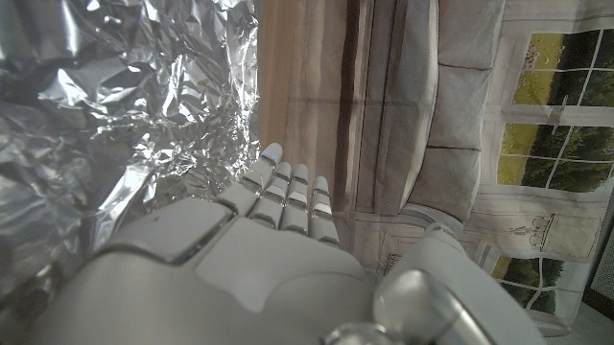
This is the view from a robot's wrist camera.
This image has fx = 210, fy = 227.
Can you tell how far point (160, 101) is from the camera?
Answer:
About 16.8 cm.
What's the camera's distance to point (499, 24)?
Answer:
About 51.6 cm.
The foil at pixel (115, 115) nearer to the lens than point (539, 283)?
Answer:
Yes.
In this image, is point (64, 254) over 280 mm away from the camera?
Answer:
No.
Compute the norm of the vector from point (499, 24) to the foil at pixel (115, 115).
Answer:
About 76.1 cm.
